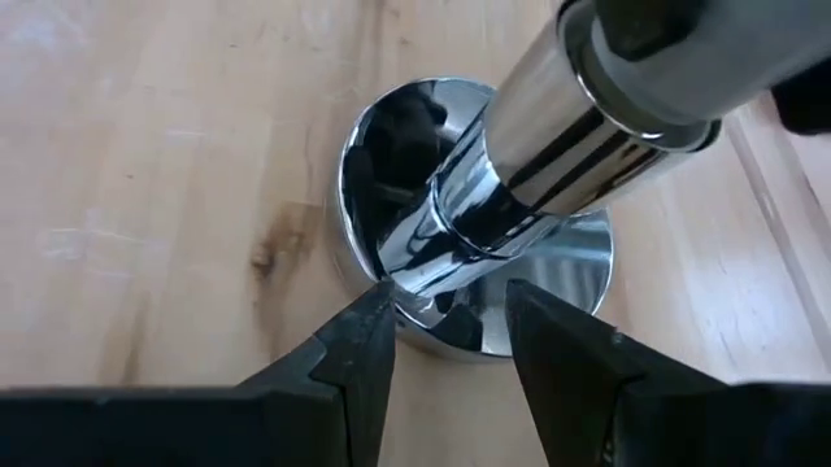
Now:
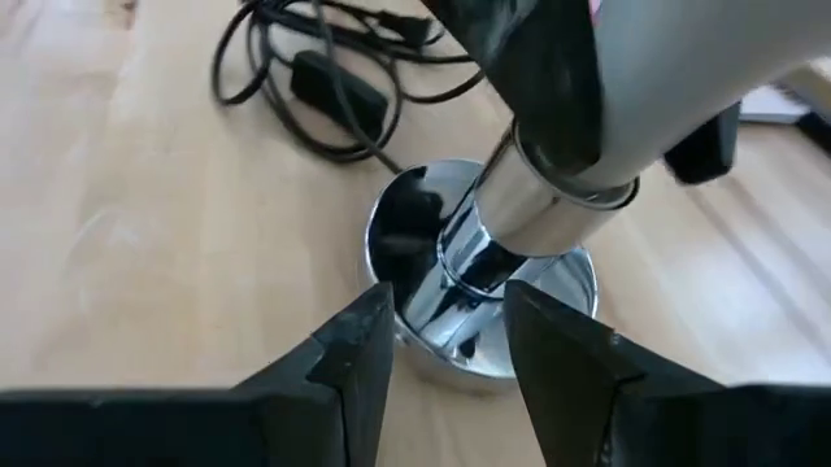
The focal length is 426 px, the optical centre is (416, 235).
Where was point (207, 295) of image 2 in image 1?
[127, 134]
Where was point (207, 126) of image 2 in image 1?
out of view
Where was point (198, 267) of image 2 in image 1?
[125, 98]
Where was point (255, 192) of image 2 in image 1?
[228, 31]
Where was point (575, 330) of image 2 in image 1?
on the gripper
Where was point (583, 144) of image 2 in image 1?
moved
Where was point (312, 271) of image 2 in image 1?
[270, 143]
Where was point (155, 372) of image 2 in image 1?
[28, 208]
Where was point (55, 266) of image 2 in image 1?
out of view
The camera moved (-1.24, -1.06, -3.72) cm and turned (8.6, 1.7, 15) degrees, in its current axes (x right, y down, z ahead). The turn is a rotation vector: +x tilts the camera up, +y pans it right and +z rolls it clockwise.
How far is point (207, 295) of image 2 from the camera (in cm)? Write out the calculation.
In image 1: (127, 134)
Lens distortion: small
Without the rotation = (127, 134) rotated by (-8.6, -1.7, -15) degrees = (103, 277)
Disparity in x = 103 - 207 = -104 px
Pixels from centre = 103 - 416 = -313 px
Depth = (focal length · move right - pixels from centre · move ahead) / disparity = (426 · (-1.24) - (-313) · (-3.72)) / (-104) = (-528.24 - 1164.36) / (-104) = -1692.6 / (-104) = 16.3 cm
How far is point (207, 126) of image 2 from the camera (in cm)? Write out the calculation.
In image 1: out of view, so can't triangulate
Estimated depth ≈ 21.4 cm
